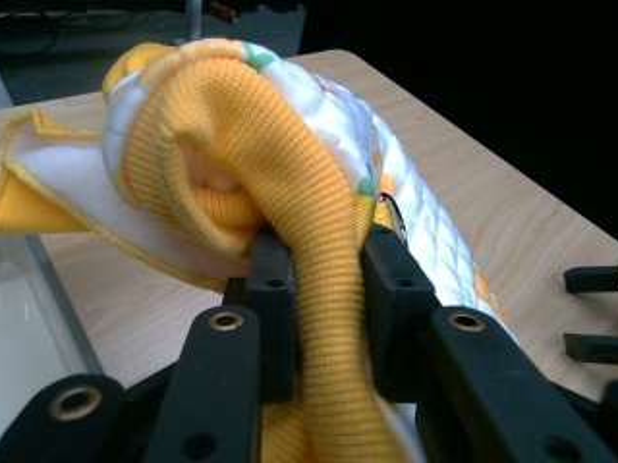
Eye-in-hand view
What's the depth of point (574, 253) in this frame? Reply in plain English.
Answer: The distance from the camera to point (574, 253) is 42.4 cm.
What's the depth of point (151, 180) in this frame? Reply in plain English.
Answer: The distance from the camera to point (151, 180) is 9.0 cm.
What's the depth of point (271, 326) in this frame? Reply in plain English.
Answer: The distance from the camera to point (271, 326) is 7.5 cm.
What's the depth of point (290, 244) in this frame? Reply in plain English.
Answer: The distance from the camera to point (290, 244) is 9.1 cm.
